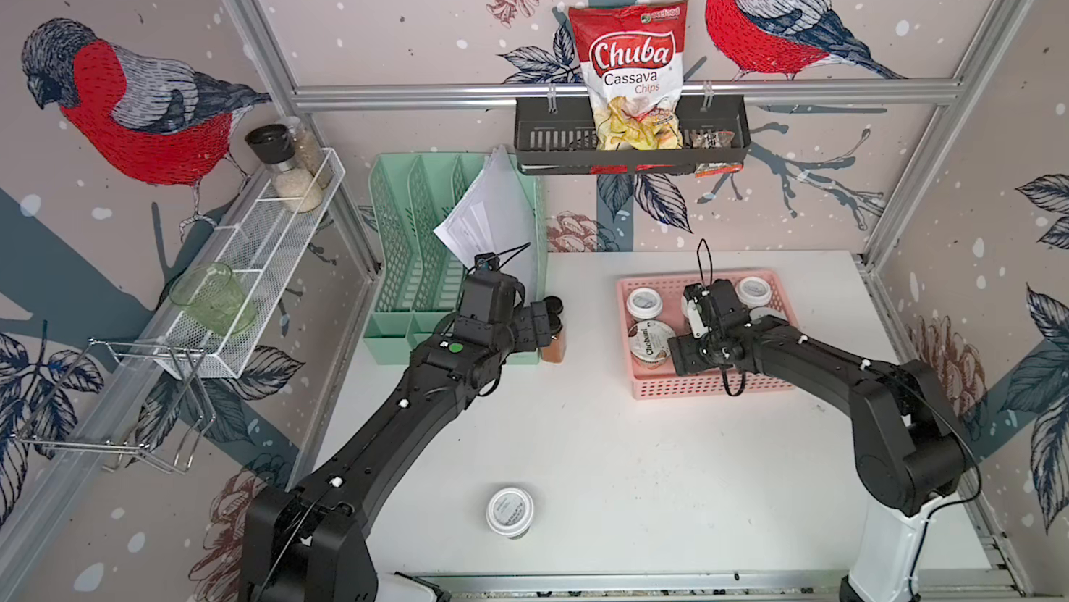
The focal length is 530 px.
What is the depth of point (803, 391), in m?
0.645
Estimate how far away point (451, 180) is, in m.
1.017
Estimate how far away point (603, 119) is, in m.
0.892
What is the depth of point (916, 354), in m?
1.116
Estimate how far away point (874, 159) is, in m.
1.102
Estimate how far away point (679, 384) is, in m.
0.956
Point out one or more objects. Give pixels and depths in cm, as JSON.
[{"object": "red Chuba cassava chips bag", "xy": [634, 110], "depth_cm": 87.0}]
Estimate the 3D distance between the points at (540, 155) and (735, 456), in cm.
63.9
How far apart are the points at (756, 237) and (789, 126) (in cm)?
27.2
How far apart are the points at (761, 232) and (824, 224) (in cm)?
14.3
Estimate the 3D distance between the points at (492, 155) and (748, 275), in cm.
57.2
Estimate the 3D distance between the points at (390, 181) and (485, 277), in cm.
58.5
